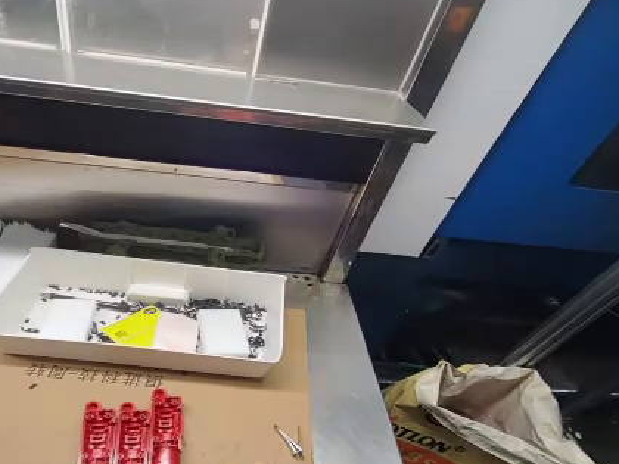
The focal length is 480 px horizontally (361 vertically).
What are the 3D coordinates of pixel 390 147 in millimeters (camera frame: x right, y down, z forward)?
(102, -143, 672)

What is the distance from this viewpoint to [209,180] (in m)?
0.74

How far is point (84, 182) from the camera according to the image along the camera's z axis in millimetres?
718

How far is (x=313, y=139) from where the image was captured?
3.280 ft

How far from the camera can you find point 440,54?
0.61 m

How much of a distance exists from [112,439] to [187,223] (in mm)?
425

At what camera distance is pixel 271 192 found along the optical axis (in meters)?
0.77

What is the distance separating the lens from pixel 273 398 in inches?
23.44

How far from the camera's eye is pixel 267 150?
104.5 centimetres

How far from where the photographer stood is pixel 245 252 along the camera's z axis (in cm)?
77.5

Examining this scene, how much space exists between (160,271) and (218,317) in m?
0.13

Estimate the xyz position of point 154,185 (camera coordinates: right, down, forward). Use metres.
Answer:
(-0.238, -0.092, 0.727)

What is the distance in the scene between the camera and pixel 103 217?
746 mm

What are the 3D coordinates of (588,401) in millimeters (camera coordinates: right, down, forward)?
(808, 657, 1424)

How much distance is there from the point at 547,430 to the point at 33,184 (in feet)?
3.71
